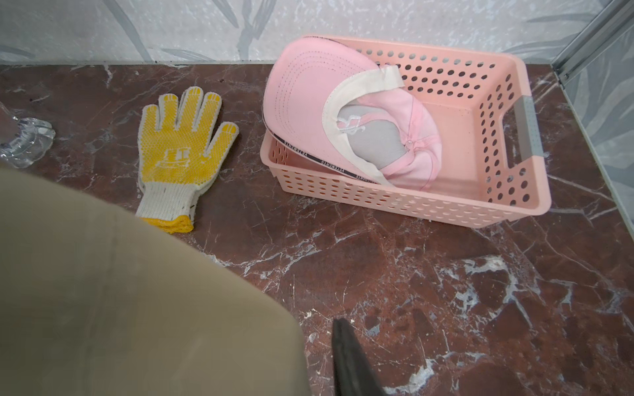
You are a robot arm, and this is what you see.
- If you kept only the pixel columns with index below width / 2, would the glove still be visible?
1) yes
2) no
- 1) yes
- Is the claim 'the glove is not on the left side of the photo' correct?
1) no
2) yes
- 1) no
